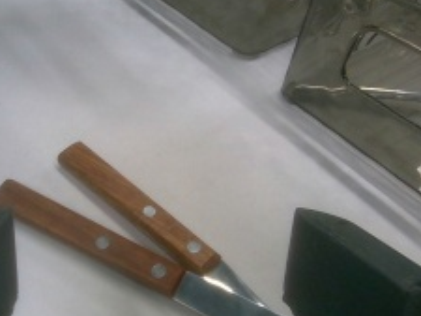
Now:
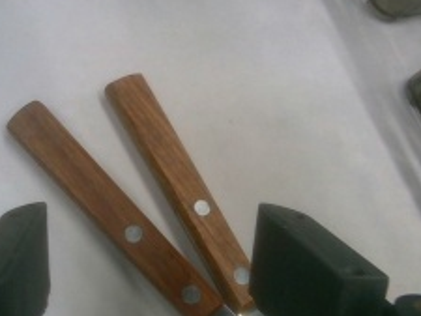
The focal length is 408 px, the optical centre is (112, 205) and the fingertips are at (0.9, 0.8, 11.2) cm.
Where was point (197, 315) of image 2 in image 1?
[167, 284]
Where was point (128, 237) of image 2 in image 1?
[99, 246]
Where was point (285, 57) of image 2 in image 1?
[185, 101]
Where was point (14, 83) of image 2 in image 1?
out of view
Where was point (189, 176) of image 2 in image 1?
[134, 194]
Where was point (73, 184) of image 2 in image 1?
[49, 224]
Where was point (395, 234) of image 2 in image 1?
[312, 190]
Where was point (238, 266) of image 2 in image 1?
[189, 241]
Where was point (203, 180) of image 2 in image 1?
[144, 193]
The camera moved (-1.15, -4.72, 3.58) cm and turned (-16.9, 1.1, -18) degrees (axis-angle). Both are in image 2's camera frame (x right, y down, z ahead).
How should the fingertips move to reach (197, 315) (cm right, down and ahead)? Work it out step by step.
Same point in image 1: (167, 284)
Lens distortion: small
With the camera's turn undone = (167, 284) rotated by (16.9, -1.1, 18) degrees = (150, 176)
Disparity in y = 176 - 315 = -139 px
Pixels from centre = 176 - 205 = -29 px
Depth = (focal length * move down - pixels from centre * move ahead) / disparity = (408 * (-4.72) - (-29) * 3.58) / (-139) = (-1925.76 - (-103.82)) / (-139) = -1821.94 / (-139) = 13.1 cm
Right of the camera = (x - centre x) * depth / focal length = (197 - 112) * 13.1 / 408 = 2.7 cm
Down from the camera = (y - centre y) * depth / focal length = (315 - 205) * 13.1 / 408 = 3.5 cm
From the fingertips = (right, down, depth) - fingertips = (2.7, 3.5, 13.1) - (0.9, 0.8, 11.2) = (1.8, 2.7, 1.9) cm
Would closing now pinch that exact spot? no
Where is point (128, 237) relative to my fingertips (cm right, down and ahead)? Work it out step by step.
Same point in image 1: (99, 246)
Lens distortion: small
With the camera's turn undone = (99, 246) rotated by (16.9, -1.1, 18) degrees = (98, 119)
Disparity in y = 119 - 237 = -118 px
Pixels from centre = 119 - 205 = -86 px
Depth = (focal length * move down - pixels from centre * move ahead) / disparity = (408 * (-4.72) - (-86) * 3.58) / (-118) = (-1925.76 - (-307.88)) / (-118) = -1617.88 / (-118) = 13.7 cm
Right of the camera = (x - centre x) * depth / focal length = (128 - 112) * 13.7 / 408 = 0.5 cm
Down from the camera = (y - centre y) * depth / focal length = (237 - 205) * 13.7 / 408 = 1.1 cm
From the fingertips = (right, down, depth) - fingertips = (0.5, 1.1, 13.7) - (0.9, 0.8, 11.2) = (-0.4, 0.3, 2.5) cm
Would closing now pinch that exact spot? no
